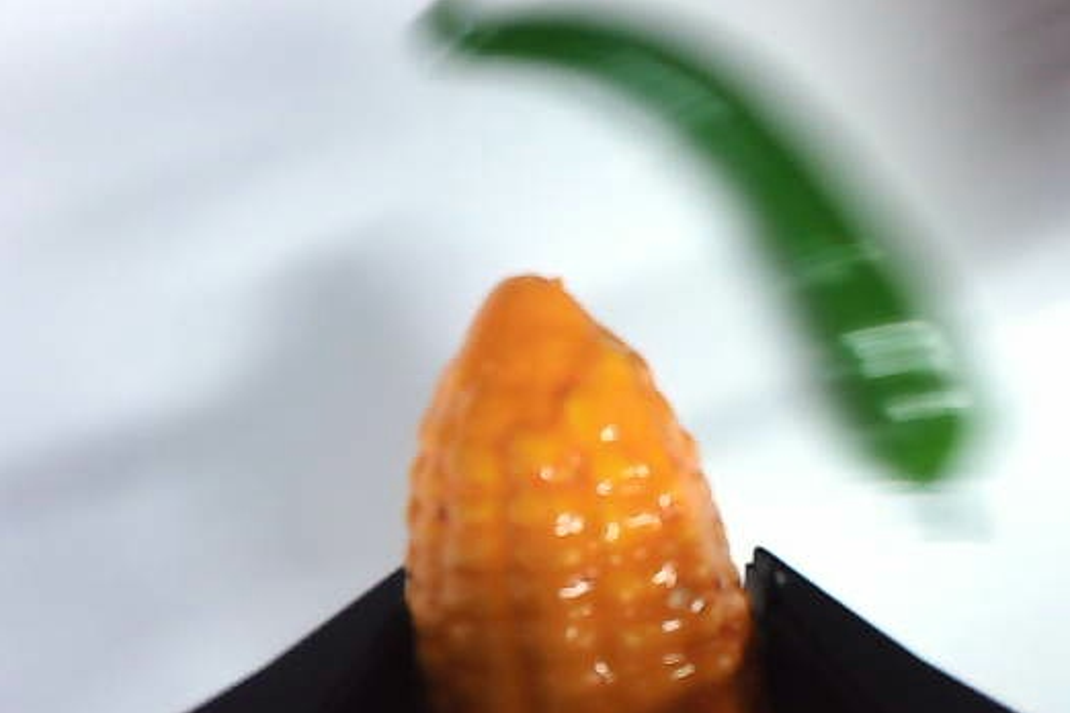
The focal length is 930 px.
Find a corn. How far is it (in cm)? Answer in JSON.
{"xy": [577, 601], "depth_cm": 9.5}
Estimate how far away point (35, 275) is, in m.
0.20
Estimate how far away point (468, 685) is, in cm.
9.9
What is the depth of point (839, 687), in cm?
9.4
